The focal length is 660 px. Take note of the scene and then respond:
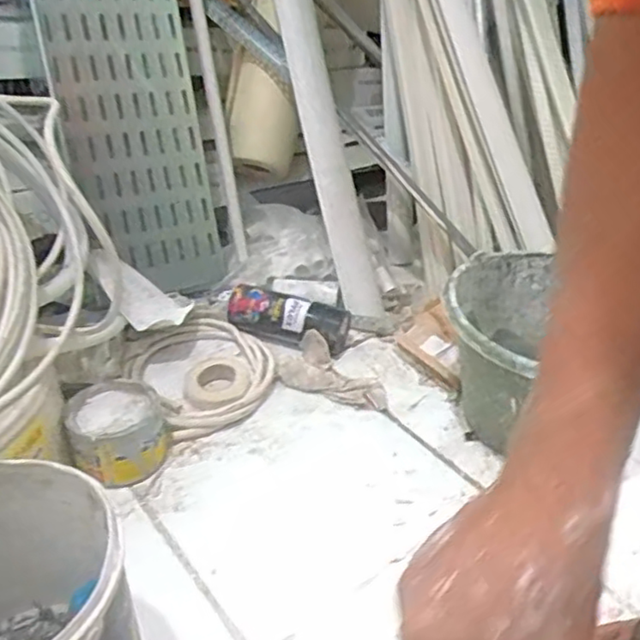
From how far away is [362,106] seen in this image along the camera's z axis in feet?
4.618

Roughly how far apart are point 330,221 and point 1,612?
672mm

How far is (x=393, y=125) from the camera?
1059 mm

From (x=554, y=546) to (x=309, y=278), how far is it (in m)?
0.752

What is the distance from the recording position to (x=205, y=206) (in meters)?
0.953

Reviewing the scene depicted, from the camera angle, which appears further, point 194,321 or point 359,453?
point 194,321

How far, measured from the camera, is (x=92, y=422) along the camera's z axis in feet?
2.290

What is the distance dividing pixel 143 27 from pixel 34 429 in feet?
1.911

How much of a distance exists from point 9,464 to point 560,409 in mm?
392

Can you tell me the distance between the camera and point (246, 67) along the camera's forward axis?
1.072m

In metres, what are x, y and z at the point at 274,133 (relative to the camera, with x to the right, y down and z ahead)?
(-0.078, -0.324, 1.152)

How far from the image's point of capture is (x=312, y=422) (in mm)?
794

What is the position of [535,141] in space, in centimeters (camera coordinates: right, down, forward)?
(31.0, -25.5, 95.1)

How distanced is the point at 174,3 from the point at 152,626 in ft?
2.719

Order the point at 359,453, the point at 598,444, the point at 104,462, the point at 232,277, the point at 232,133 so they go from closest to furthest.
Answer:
the point at 598,444 → the point at 104,462 → the point at 359,453 → the point at 232,277 → the point at 232,133

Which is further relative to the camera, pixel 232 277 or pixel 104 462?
pixel 232 277

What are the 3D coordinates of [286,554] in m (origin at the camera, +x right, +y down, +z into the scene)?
(-0.032, 0.230, 0.651)

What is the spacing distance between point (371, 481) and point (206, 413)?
0.208m

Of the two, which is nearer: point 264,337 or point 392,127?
point 264,337

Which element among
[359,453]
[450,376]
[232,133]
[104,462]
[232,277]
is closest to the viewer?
[104,462]

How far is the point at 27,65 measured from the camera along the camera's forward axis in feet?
2.883

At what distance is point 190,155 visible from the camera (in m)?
0.935

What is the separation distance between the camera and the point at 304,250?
3.298 feet
